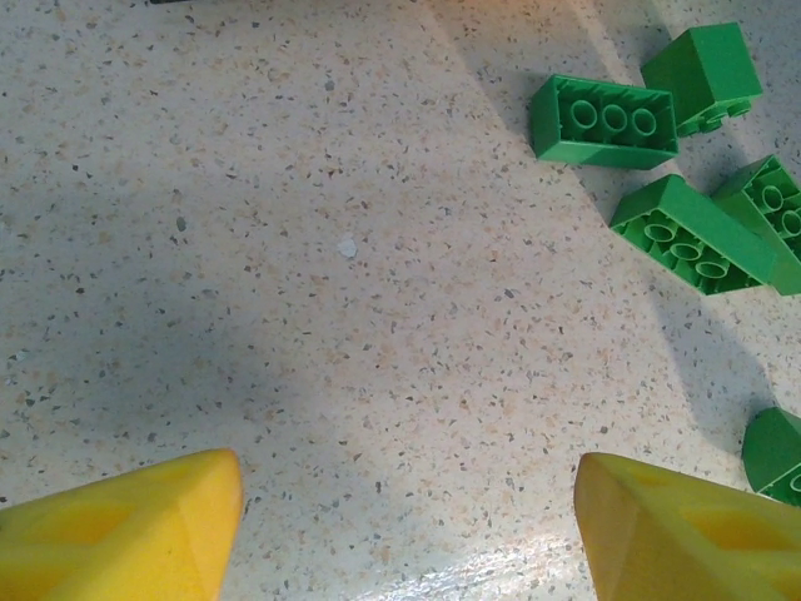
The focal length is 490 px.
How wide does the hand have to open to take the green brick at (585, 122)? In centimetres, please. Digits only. 3.6
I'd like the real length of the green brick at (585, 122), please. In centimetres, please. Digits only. 6.7
